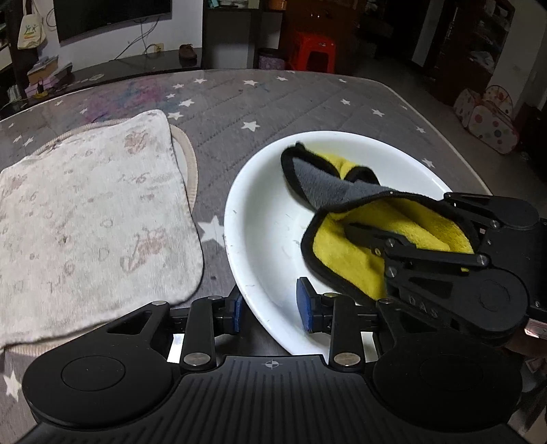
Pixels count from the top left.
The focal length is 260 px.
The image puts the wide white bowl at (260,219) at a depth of 177 mm.
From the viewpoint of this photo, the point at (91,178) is 223 mm away.
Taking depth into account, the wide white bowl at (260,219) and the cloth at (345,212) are 62 mm apart.
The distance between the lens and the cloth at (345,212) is 180 mm.
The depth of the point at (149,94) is 345 mm.
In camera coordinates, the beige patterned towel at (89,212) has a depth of 197 mm.
